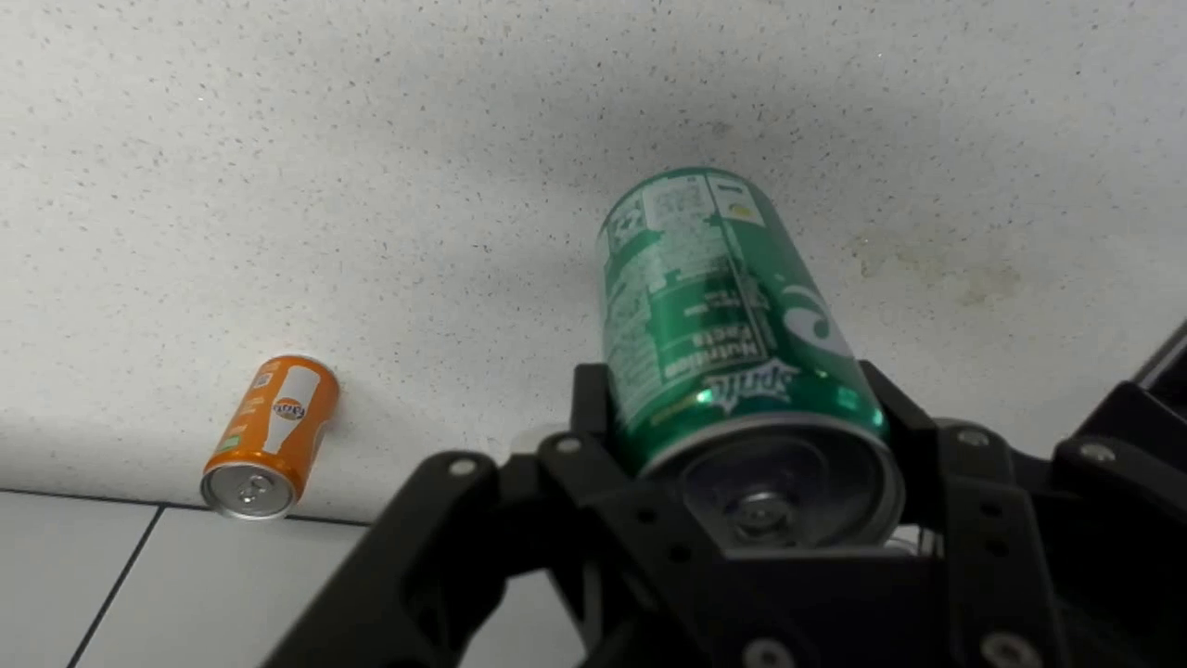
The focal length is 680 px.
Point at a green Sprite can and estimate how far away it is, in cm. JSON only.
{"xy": [752, 425], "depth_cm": 12.3}
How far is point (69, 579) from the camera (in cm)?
48.5
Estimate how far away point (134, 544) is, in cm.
51.8
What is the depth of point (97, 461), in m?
0.518
